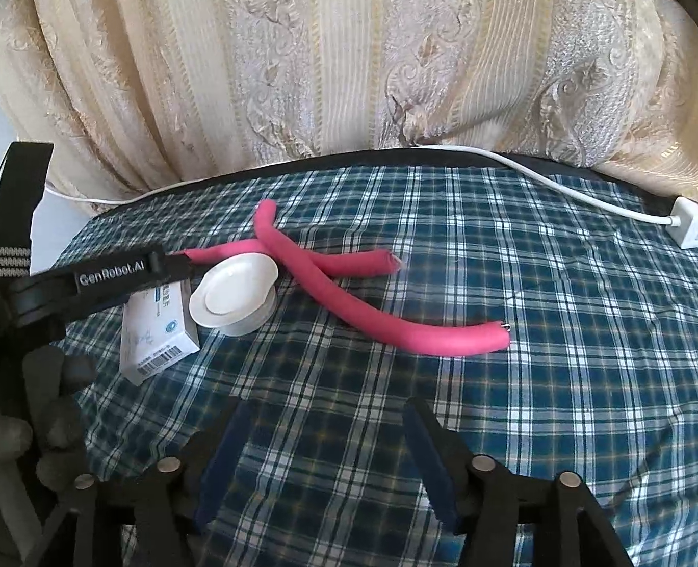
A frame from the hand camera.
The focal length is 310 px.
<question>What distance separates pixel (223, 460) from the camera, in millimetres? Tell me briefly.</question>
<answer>Roughly 74 mm from the viewpoint.</answer>
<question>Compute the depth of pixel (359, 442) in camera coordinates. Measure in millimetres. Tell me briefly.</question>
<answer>About 134 mm from the camera.</answer>
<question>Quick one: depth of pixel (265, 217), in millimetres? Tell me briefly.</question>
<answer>Close to 236 mm.</answer>
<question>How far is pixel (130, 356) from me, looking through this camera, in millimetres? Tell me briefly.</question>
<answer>Around 175 mm.</answer>
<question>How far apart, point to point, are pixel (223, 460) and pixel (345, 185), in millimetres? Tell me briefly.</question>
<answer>Roughly 277 mm.</answer>
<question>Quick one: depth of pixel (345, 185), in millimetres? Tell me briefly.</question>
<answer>Looks like 306 mm.</answer>
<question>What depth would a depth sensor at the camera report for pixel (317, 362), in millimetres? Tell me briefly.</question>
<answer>Maybe 170 mm.</answer>
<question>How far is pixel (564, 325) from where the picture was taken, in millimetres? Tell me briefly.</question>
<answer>The camera is 156 mm from pixel (564, 325).</answer>
